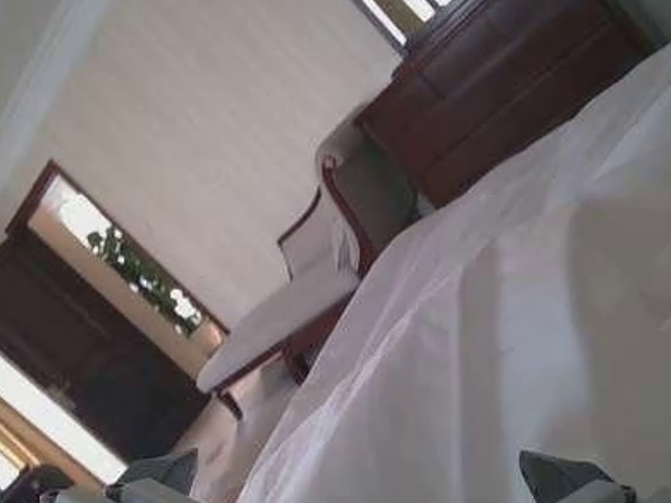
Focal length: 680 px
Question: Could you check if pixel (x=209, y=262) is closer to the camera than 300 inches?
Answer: Yes

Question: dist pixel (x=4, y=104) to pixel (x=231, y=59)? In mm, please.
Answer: Roughly 1560 millimetres

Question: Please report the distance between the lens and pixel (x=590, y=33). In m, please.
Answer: Roughly 2.586 metres

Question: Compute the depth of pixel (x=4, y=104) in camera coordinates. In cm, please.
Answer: Roughly 415.1 centimetres

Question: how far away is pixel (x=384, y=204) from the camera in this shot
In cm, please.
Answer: Roughly 321.4 centimetres

